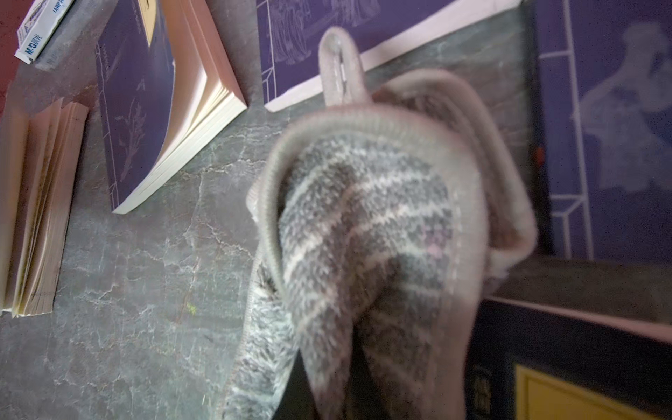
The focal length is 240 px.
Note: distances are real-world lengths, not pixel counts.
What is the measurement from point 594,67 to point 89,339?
32.8 cm

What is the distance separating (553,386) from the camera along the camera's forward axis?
0.209 ft

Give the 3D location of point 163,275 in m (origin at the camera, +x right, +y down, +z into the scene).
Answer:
(-0.116, 0.043, 0.163)

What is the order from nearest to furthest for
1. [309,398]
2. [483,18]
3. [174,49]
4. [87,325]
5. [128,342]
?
[309,398] → [483,18] → [174,49] → [128,342] → [87,325]

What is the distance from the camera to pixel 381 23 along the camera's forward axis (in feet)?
0.371

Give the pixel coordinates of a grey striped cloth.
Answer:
(363, 224)

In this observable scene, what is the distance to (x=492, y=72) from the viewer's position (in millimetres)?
103

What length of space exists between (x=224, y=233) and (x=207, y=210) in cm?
2.2

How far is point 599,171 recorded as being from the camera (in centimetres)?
7.7

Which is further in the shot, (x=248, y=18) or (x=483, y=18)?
(x=248, y=18)

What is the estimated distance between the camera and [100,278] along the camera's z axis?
0.190 m

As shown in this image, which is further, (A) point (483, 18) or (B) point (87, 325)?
(B) point (87, 325)

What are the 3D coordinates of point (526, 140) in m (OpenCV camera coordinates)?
(0.078, -0.025, 0.094)

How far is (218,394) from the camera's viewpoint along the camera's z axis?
0.130 meters

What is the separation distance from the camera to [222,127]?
0.529ft

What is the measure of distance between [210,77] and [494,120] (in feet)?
0.494

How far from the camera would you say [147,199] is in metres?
0.183

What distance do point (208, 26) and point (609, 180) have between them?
0.235m
